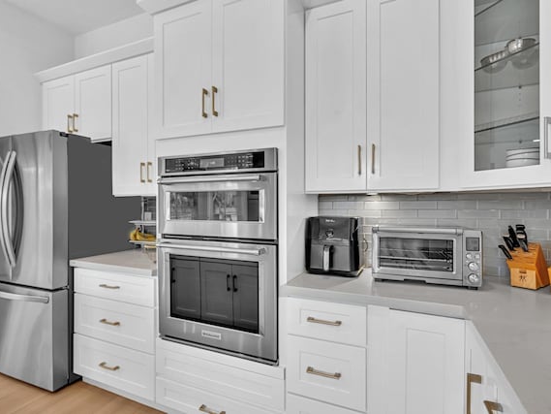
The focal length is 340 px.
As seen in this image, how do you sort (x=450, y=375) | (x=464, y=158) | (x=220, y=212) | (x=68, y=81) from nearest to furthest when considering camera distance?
(x=450, y=375)
(x=464, y=158)
(x=220, y=212)
(x=68, y=81)

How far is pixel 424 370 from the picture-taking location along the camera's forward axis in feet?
4.61

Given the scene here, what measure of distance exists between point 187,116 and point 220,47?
432 mm

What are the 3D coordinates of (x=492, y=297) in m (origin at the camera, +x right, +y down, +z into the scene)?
(0.94, 0.39, 1.49)

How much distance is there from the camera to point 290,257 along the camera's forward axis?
5.80 feet

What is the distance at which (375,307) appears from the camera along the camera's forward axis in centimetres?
150

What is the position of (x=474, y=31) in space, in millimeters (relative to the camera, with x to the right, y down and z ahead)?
(912, -806, 1573)

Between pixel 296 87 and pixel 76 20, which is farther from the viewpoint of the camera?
pixel 76 20

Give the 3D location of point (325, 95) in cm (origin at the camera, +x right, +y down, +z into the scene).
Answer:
(28, -63, 192)

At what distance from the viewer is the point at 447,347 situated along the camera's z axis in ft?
4.45

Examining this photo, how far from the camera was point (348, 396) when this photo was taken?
1555 mm

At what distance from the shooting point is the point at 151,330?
211 cm

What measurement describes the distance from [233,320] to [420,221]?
1209mm

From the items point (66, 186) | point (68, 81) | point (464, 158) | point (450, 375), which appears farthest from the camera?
point (68, 81)

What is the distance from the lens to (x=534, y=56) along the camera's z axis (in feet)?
4.40

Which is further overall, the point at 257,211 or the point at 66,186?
the point at 66,186

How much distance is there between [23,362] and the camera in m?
2.40

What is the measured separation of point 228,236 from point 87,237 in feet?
4.33

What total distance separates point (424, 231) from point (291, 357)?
903 millimetres

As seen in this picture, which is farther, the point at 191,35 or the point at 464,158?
the point at 191,35

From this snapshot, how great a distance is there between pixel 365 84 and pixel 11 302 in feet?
9.24

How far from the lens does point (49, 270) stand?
2.30 m

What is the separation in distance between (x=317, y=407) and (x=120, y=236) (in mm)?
2042
